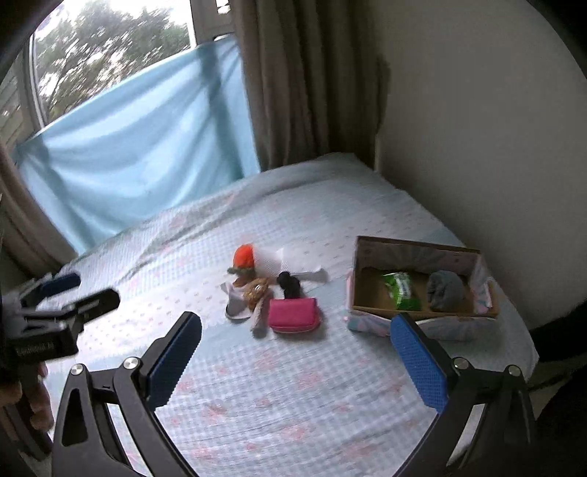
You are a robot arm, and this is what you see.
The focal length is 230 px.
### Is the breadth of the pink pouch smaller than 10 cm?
Yes

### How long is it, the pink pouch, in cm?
9.9 cm end to end.

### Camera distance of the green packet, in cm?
Around 41.6 cm.

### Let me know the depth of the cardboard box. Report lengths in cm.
40.4 cm from the camera.

